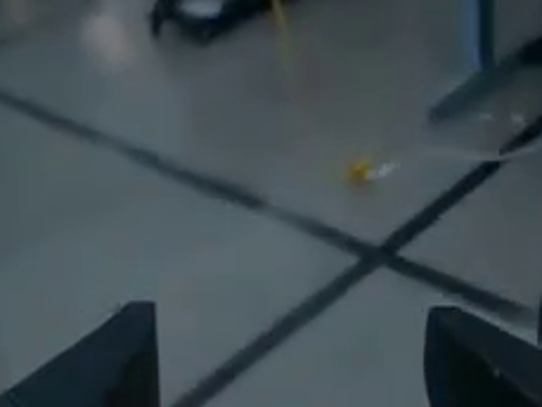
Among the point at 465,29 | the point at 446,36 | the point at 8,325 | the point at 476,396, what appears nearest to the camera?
the point at 476,396

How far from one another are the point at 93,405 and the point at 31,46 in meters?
4.89

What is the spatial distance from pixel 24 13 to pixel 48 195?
2609 mm

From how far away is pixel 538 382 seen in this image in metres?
0.08

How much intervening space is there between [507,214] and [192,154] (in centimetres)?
128.4

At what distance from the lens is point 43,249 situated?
271.5 cm

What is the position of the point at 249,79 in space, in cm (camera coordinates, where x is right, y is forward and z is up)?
(-10.6, 364.7, 58.8)

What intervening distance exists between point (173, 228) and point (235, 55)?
149.4 centimetres

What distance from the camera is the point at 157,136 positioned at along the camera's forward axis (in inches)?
130.37

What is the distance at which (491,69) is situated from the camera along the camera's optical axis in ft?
10.33

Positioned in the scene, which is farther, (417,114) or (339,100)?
(339,100)

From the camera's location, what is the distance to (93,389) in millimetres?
75

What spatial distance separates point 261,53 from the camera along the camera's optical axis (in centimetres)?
387.0

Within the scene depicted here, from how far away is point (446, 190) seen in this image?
2.58 metres

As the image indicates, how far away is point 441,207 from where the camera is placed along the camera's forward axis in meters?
2.50

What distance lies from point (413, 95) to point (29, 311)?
174.4 centimetres

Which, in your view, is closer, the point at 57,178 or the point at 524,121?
the point at 524,121

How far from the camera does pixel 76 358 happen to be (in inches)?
3.30

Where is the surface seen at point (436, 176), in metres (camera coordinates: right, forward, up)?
(0.565, 2.659, 0.093)

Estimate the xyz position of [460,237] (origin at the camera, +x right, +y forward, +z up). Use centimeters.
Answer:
(56.8, 233.7, -10.4)

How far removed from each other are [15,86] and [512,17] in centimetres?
255.2

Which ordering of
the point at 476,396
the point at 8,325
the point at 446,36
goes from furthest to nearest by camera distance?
the point at 446,36 > the point at 8,325 > the point at 476,396

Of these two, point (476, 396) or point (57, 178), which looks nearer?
point (476, 396)
